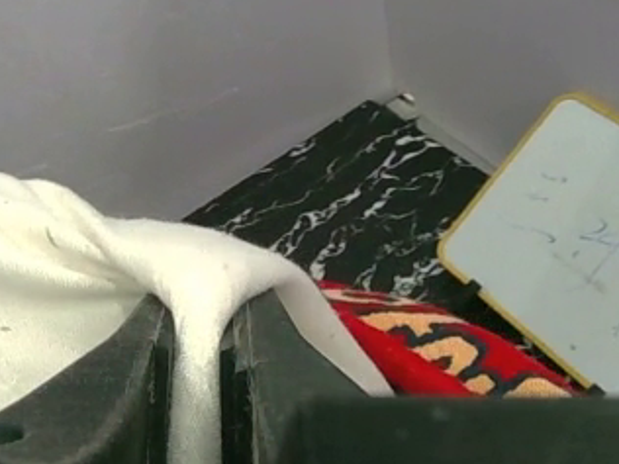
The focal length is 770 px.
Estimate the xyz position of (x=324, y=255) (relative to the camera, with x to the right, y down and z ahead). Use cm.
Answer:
(1.5, 2.5, 85.4)

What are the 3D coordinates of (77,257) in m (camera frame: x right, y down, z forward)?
(-0.049, 0.005, 0.161)

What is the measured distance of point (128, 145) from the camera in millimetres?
850

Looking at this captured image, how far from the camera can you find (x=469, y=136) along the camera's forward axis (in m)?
0.937

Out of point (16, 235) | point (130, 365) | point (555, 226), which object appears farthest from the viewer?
point (555, 226)

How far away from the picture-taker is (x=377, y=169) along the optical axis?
3.048 feet

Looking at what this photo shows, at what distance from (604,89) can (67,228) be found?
0.668m

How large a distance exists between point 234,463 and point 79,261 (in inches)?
2.87

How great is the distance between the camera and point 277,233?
34.75 inches

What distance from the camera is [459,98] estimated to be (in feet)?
3.036

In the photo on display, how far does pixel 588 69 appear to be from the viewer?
735 millimetres

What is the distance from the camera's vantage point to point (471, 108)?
0.919 m

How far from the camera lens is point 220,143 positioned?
0.927m

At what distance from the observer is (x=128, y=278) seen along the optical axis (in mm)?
149

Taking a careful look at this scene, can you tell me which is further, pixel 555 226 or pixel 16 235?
pixel 555 226

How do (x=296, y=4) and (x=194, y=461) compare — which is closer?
(x=194, y=461)

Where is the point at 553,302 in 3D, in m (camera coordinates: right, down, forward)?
(0.220, 0.063, 0.718)

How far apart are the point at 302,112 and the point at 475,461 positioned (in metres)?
0.956

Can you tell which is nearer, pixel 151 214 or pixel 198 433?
pixel 198 433

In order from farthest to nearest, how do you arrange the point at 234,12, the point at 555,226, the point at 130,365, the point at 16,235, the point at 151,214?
the point at 151,214 → the point at 234,12 → the point at 555,226 → the point at 16,235 → the point at 130,365

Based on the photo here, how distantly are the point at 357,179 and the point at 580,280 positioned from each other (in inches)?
11.88

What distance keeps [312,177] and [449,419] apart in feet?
2.968

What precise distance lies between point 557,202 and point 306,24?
0.353m
